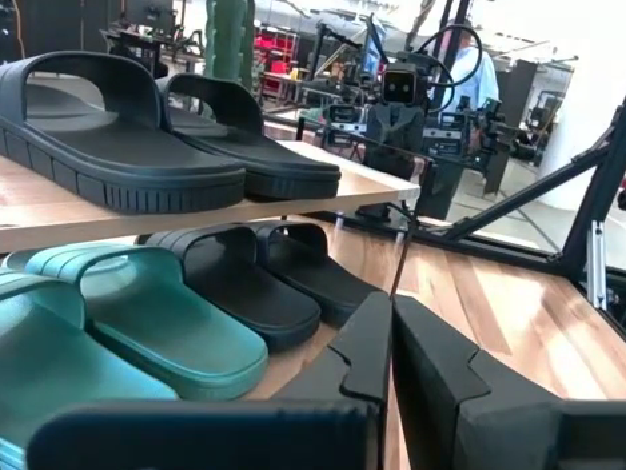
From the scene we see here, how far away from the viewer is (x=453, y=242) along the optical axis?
71.6 cm

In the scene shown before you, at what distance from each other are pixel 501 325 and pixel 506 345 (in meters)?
0.046

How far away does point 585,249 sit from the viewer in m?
0.692

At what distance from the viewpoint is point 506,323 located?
502mm

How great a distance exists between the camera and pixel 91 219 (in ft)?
0.757

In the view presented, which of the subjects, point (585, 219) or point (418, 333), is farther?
point (585, 219)

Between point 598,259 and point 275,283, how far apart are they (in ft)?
1.802

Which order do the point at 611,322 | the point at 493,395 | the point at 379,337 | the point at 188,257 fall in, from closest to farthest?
the point at 493,395
the point at 379,337
the point at 188,257
the point at 611,322

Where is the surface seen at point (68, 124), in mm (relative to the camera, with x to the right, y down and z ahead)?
(-151, -68, 286)

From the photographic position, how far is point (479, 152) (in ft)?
1.778

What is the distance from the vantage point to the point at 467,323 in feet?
1.590

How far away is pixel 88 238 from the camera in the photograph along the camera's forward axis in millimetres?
232

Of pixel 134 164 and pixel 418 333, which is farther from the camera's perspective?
pixel 134 164

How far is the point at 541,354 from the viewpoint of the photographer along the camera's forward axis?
0.449m

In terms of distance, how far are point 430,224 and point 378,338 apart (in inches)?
27.41

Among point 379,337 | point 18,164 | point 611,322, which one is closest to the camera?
point 379,337

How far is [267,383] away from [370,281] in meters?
0.241

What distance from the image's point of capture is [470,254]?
714 mm

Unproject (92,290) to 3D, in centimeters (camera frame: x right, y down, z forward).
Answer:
(-17.4, 4.4, 36.1)

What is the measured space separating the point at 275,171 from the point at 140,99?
0.114 m

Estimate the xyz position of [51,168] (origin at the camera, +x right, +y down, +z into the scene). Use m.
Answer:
(-0.147, -0.037, 0.260)

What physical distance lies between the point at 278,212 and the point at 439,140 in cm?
32.3

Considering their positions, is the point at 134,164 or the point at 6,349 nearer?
the point at 134,164
